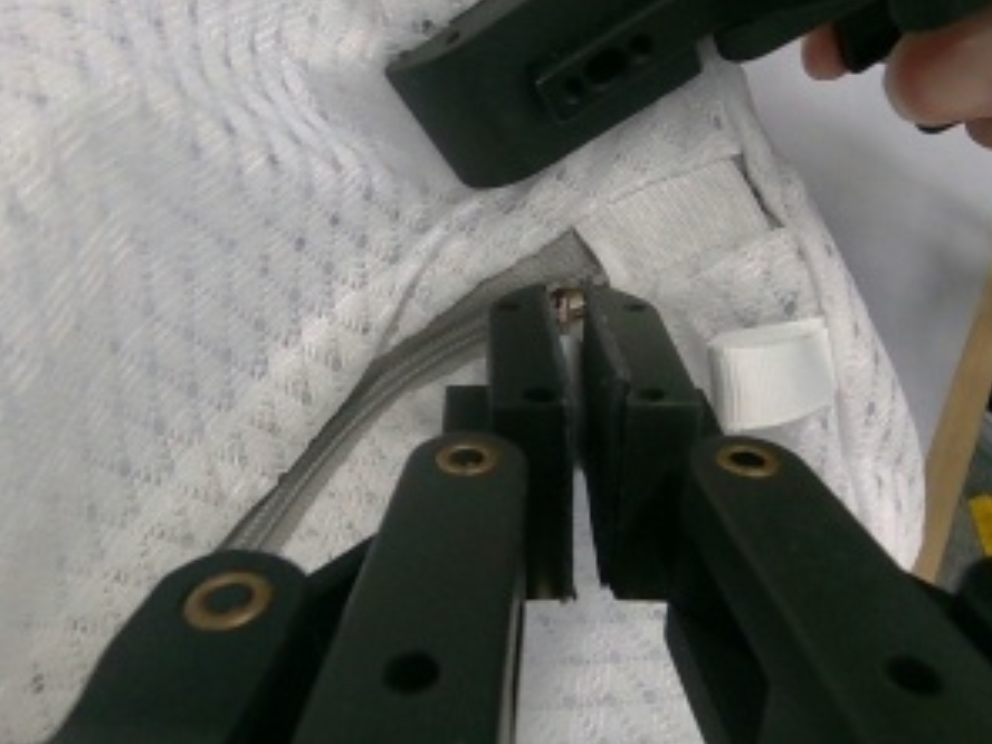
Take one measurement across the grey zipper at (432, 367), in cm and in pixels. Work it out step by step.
Real span ≈ 7.8 cm
Opposite edges: (222, 541), (581, 245)
Span in pixels = √((581 - 222)² + (541 - 245)²) = 465 px
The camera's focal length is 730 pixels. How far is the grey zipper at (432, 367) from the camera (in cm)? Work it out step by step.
Depth = focal length × real span / span in pixels = 730 × 7.8 / 465 = 12.2 cm
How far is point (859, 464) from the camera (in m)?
0.15
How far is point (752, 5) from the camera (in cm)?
9.4
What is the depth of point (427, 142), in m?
0.12
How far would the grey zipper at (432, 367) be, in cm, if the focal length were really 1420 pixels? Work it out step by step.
Depth = focal length × real span / span in pixels = 1420 × 7.8 / 465 = 23.8 cm
